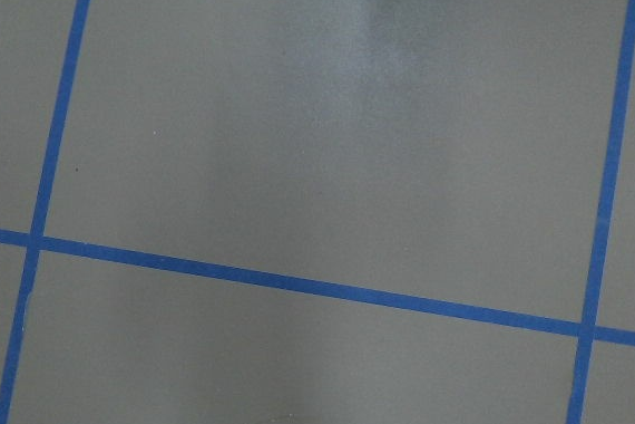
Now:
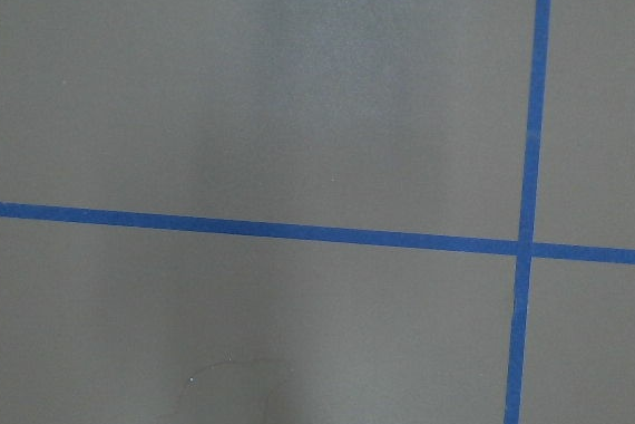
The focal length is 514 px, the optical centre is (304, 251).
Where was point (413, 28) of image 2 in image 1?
[494, 109]
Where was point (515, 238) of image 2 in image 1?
[578, 320]
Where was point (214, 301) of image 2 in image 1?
[279, 356]
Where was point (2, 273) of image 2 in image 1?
[77, 311]
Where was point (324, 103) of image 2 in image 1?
[402, 173]
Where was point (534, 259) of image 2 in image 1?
[595, 342]
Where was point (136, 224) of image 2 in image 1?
[210, 275]
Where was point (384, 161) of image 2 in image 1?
[456, 234]
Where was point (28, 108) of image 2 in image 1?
[116, 155]
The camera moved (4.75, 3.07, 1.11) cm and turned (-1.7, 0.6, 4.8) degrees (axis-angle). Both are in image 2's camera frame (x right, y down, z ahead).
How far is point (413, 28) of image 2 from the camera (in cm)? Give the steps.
In image 1: (494, 109)
Lens distortion: small
Corrected for the turn = (494, 109) rotated by (1.7, -0.6, -4.8) degrees = (476, 78)
Disparity in x = 476 - 413 = 63 px
Pixels from centre = 476 - 304 = 172 px
Depth = (focal length * move right - pixels from centre * move ahead) / disparity = (514 * 4.75 - 172 * 1.11) / 63 = (2441.5 - 190.92) / 63 = 2250.58 / 63 = 35.7 cm
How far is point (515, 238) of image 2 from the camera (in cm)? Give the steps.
In image 1: (578, 320)
Lens distortion: small
Corrected for the turn = (578, 320) rotated by (1.7, -0.6, -4.8) degrees = (574, 281)
Disparity in x = 574 - 515 = 59 px
Pixels from centre = 574 - 304 = 270 px
Depth = (focal length * move right - pixels from centre * move ahead) / disparity = (514 * 4.75 - 270 * 1.11) / 59 = (2441.5 - 299.7) / 59 = 2141.8 / 59 = 36.3 cm
